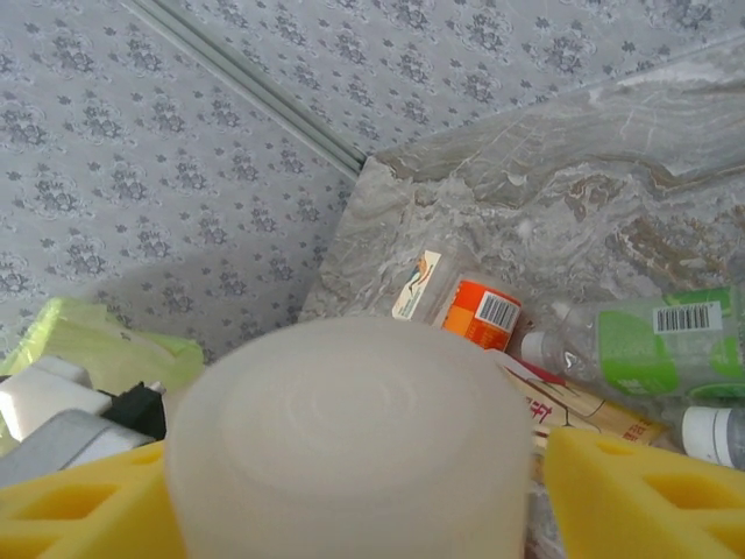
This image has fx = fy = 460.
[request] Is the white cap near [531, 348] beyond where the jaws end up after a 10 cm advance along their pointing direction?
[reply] yes
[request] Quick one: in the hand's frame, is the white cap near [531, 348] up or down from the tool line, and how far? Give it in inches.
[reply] The gripper should go 4.7 in down.
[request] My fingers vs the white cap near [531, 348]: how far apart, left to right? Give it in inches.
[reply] About 4.6 in to the right.
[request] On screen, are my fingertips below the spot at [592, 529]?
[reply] No.
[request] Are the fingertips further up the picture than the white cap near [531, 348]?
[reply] No.
